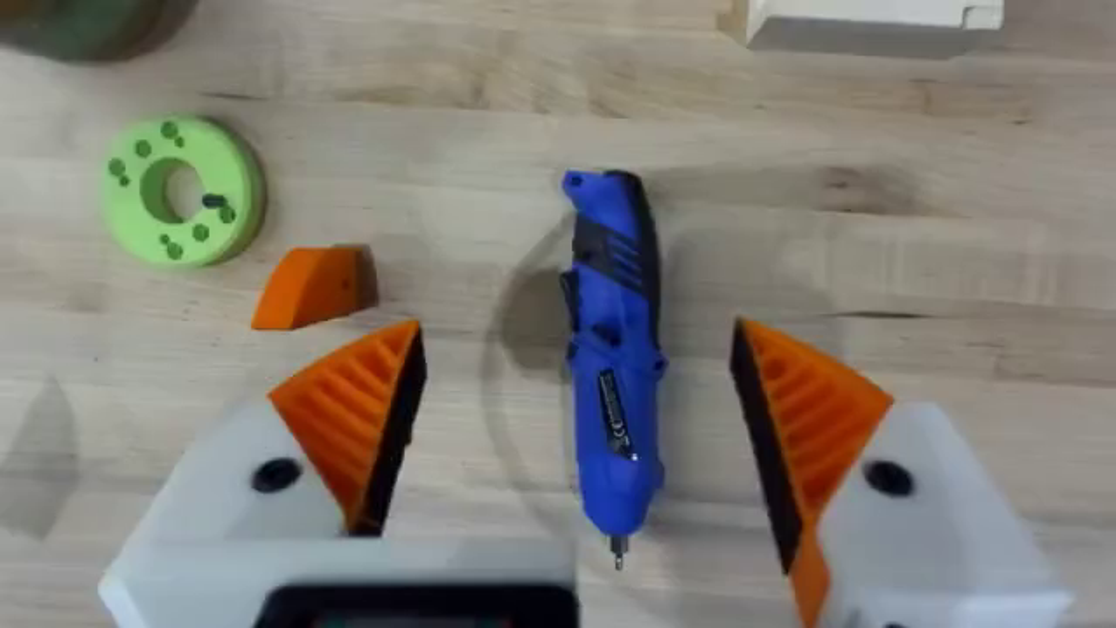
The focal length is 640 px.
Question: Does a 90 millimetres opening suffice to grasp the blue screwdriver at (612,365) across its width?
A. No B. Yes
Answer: B

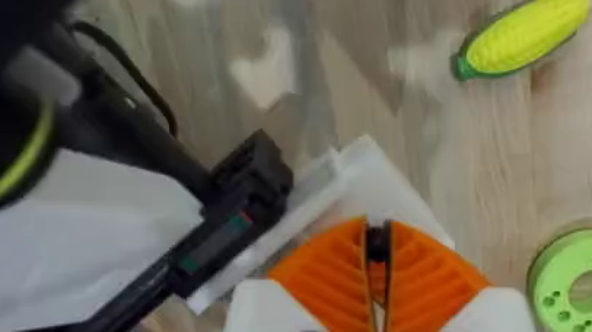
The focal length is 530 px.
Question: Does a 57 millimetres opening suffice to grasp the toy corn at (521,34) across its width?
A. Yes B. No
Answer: A

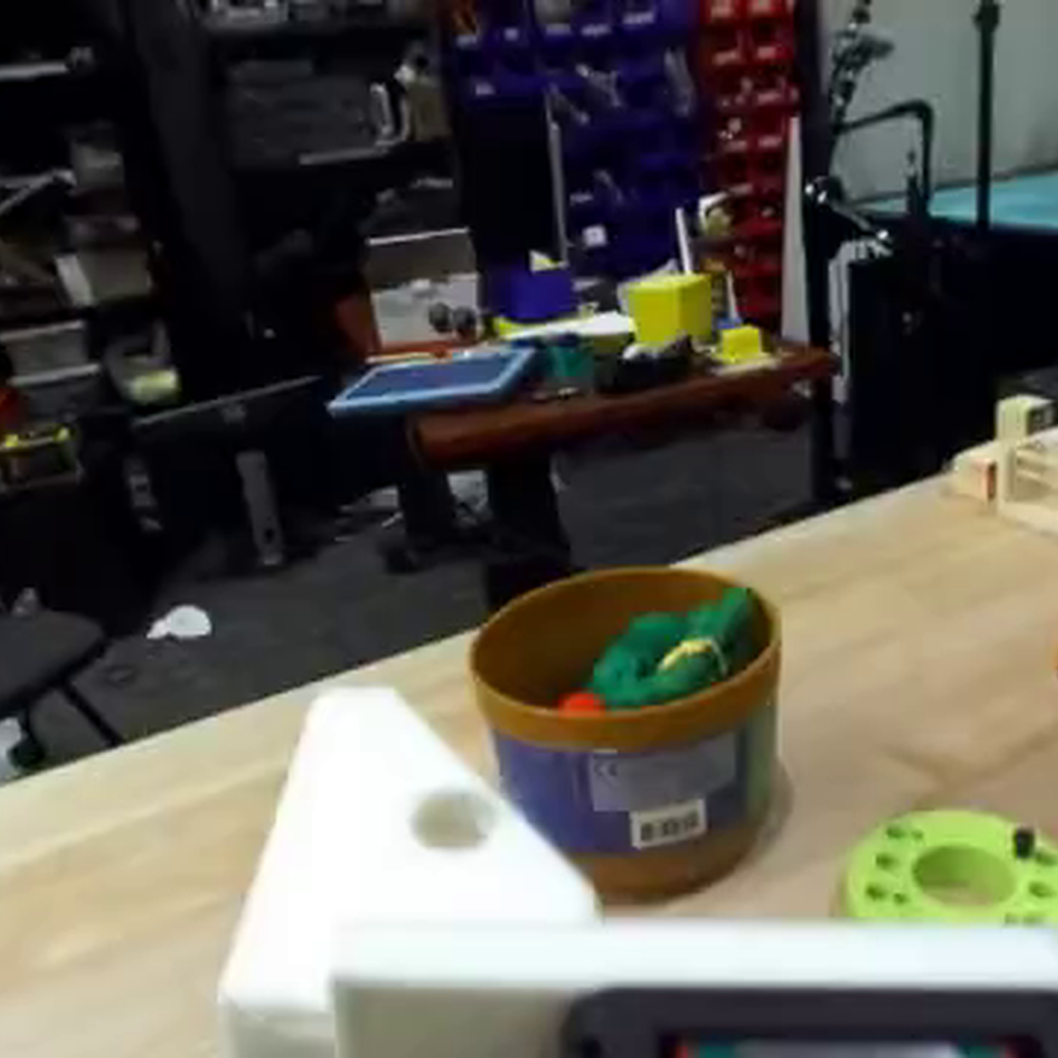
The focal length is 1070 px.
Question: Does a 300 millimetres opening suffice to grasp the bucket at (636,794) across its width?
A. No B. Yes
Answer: B

